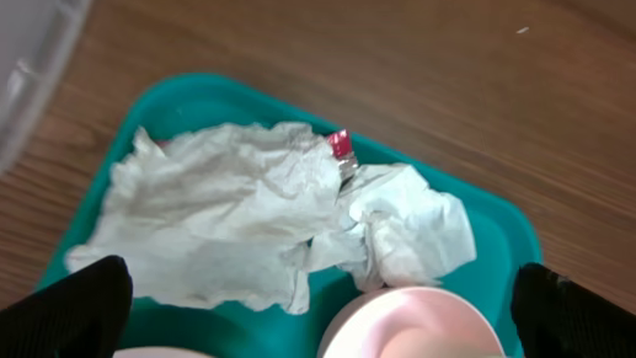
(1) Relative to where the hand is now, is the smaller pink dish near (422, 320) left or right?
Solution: right
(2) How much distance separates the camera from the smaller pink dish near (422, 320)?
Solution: 25.5 cm
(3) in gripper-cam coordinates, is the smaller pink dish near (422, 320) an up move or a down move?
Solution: down
